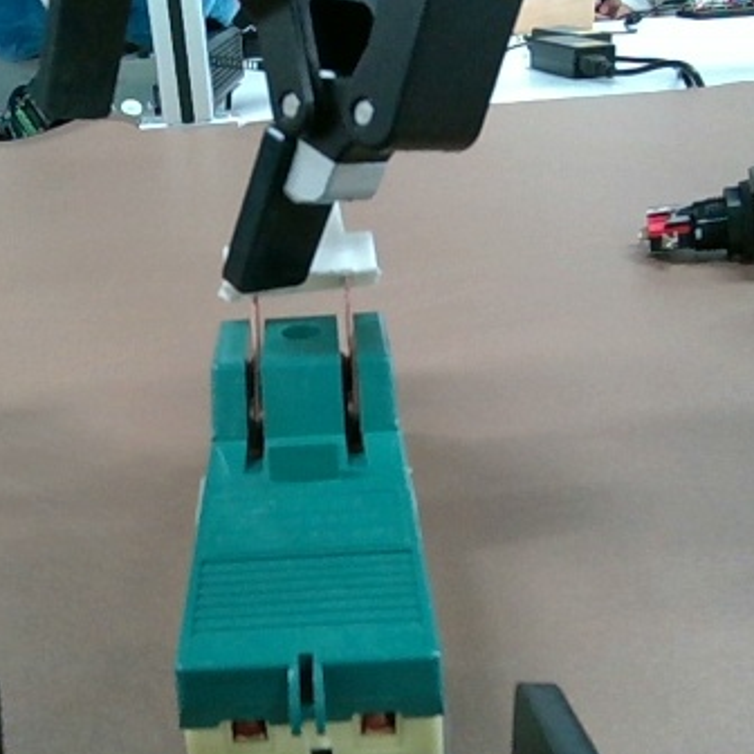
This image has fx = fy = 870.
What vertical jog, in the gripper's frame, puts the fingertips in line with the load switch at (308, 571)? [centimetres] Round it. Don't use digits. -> up three centimetres
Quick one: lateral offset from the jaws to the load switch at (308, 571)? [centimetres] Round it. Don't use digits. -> right one centimetre
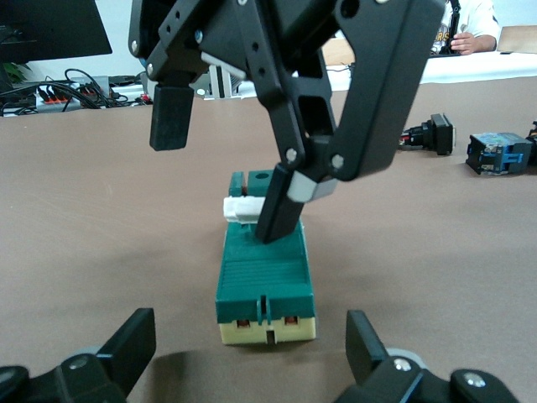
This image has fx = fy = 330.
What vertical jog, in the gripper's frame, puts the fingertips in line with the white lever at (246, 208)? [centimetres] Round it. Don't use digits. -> up six centimetres
